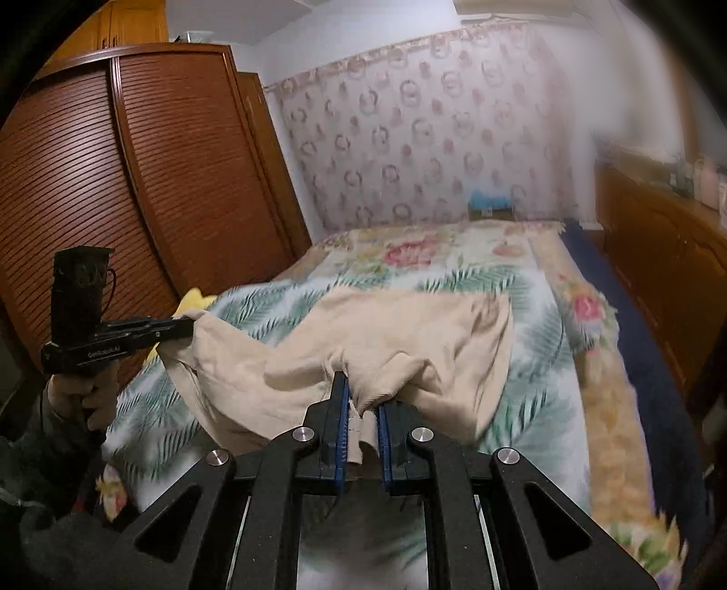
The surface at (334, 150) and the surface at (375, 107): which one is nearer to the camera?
Of the surface at (334, 150) and the surface at (375, 107), nearest the camera position is the surface at (375, 107).
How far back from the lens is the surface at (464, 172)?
In this image, the depth of the surface at (464, 172) is roughly 1.77 m.
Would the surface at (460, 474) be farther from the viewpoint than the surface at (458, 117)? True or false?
False.
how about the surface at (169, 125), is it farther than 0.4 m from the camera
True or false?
True.
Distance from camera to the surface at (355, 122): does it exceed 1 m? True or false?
True.
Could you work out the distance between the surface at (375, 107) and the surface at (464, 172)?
From the surface at (375, 107) to the surface at (464, 172) it is 0.82 m.
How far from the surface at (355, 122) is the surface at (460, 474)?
Going straight from the surface at (460, 474) to the surface at (355, 122) covers 2.28 m.
